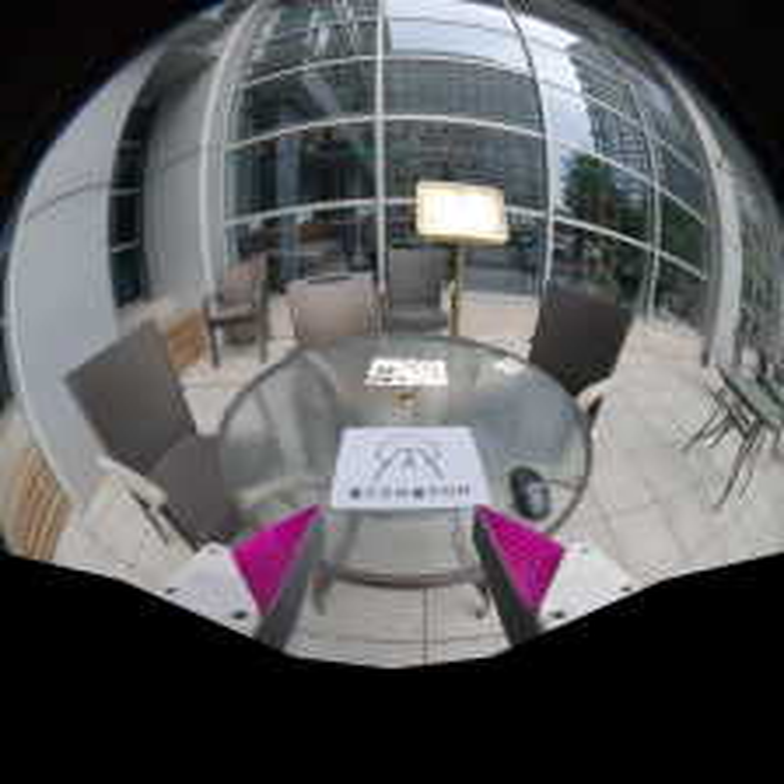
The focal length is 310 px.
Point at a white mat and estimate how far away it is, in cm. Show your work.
Pixel: (418, 474)
Edges: (337, 469), (481, 469)
Size in the image = 481 - 337 = 144 px
True size ≈ 26.4 cm
Distance from the camera = focal length · true size / size in the image = 310 · 26.4 / 144 = 56.8 cm
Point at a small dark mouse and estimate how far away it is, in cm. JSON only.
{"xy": [526, 488], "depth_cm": 44.1}
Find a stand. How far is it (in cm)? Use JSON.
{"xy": [456, 218], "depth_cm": 123.3}
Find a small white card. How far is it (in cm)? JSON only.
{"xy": [407, 372], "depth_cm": 87.1}
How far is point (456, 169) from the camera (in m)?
2.427
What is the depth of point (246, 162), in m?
2.432
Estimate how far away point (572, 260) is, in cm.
282.1
